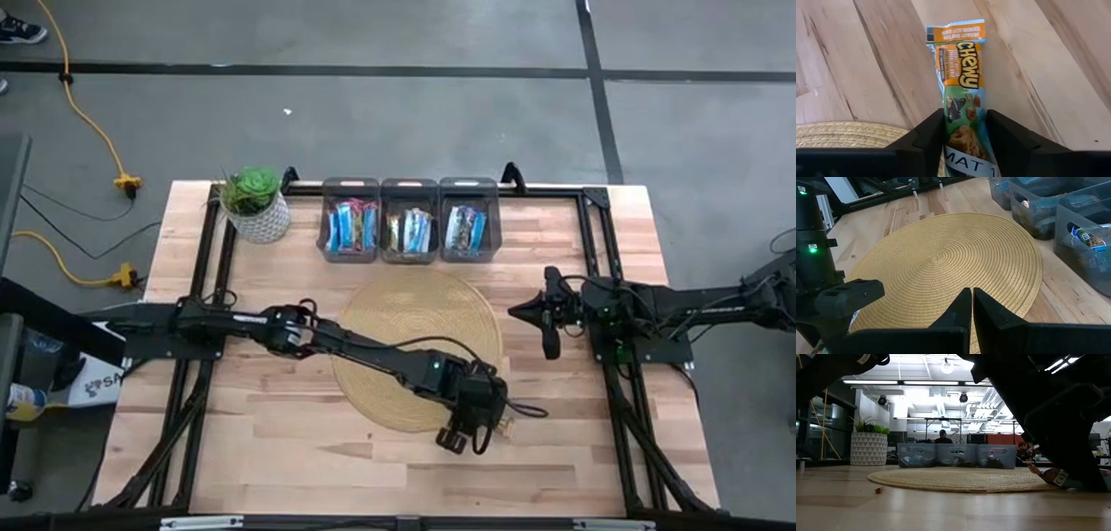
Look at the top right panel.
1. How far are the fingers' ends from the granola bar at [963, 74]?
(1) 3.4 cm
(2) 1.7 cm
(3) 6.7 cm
1
